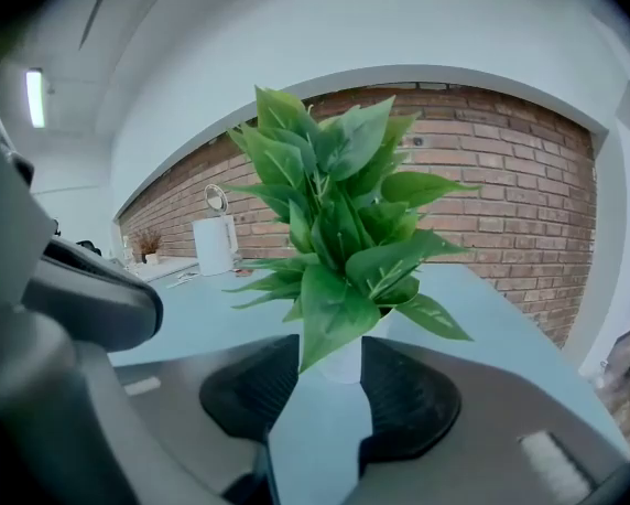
(1) What's the camera's distance to the surface at <354, 331>?
A: 0.07 metres
B: 0.11 metres
Solution: B
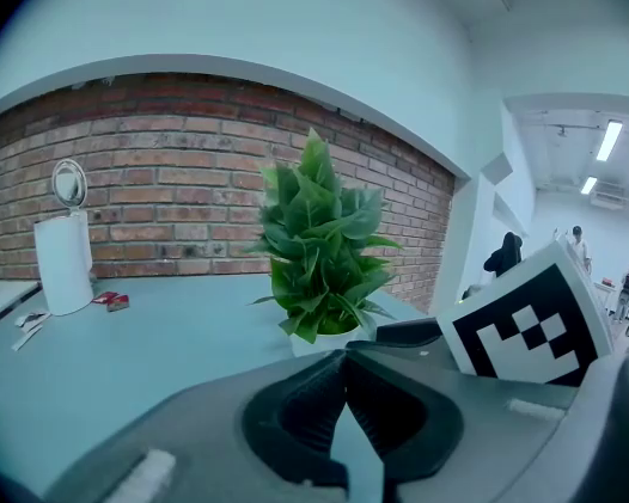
(2) What's the camera's distance to the surface at <200, 252>?
A: 1.06 metres
B: 0.56 metres
Solution: B
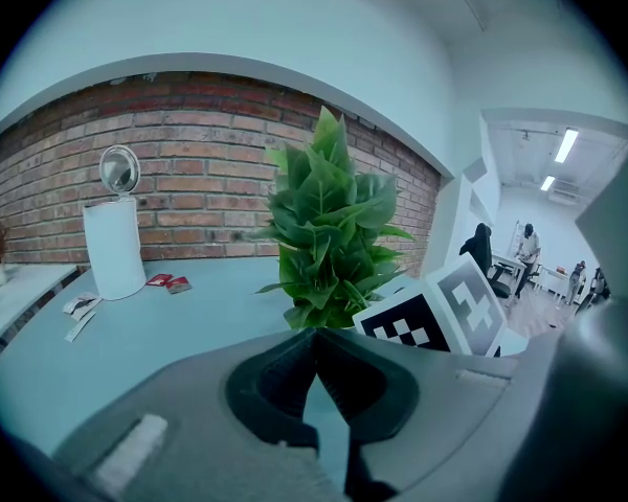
(3) What's the camera's distance to the surface at <439, 247>?
A: 1.90 metres
B: 0.72 metres
C: 0.44 metres
D: 1.17 metres
Solution: D
